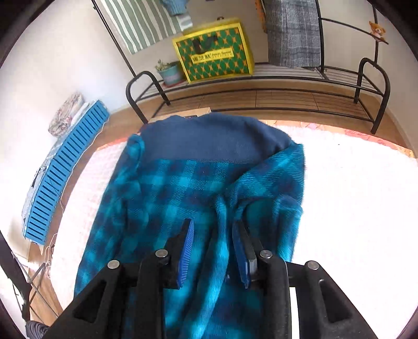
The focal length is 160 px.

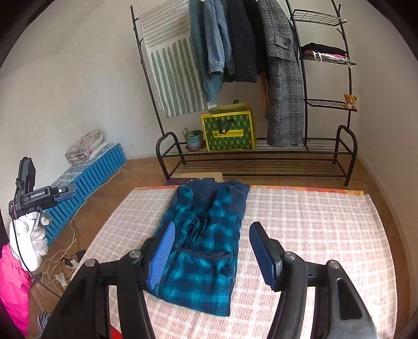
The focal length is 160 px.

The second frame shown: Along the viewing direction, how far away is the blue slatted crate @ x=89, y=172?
158.7 centimetres
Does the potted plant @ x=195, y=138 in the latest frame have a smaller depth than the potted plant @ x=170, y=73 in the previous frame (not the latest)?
No
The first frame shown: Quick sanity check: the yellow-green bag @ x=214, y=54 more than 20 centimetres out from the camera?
Yes
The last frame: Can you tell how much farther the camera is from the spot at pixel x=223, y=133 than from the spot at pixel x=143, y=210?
35.2 centimetres
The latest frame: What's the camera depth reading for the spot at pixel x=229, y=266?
34.6 centimetres
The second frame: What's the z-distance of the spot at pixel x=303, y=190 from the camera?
54.6 centimetres
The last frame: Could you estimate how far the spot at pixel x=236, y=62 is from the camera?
61.4 centimetres
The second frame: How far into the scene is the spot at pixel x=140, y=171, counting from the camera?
175.7 centimetres
